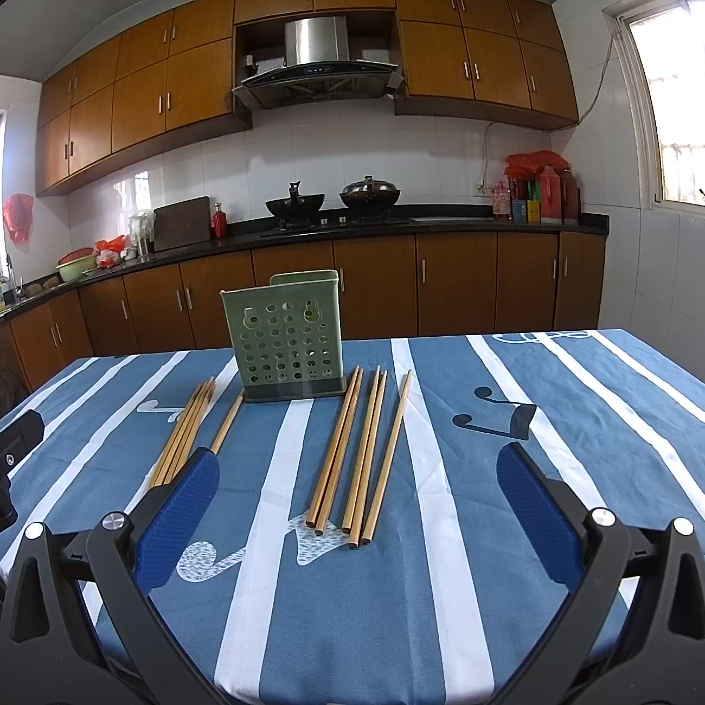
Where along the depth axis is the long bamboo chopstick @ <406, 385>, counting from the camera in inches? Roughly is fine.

~16 inches

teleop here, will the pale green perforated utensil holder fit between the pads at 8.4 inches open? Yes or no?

yes

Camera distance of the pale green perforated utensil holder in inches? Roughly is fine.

~14 inches

